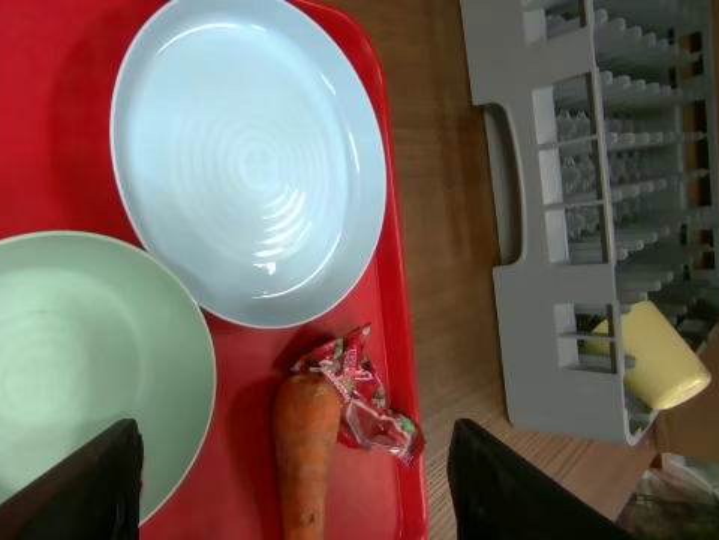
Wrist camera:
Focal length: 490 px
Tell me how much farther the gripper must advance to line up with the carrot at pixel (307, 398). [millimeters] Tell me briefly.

The along-axis distance from the fingertips to the carrot at pixel (307, 398) works out to 139mm.

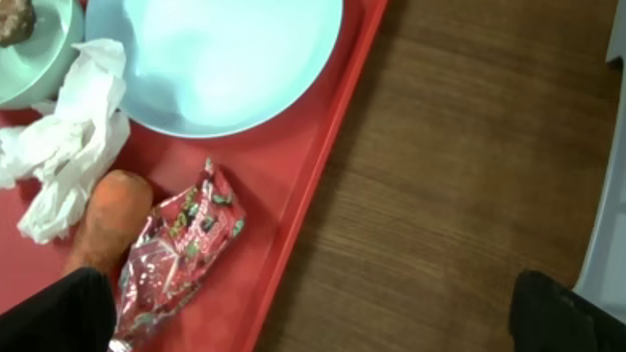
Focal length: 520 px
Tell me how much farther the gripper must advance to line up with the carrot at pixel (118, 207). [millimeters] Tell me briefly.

The along-axis distance from the fingertips to the carrot at pixel (118, 207) works out to 187mm.

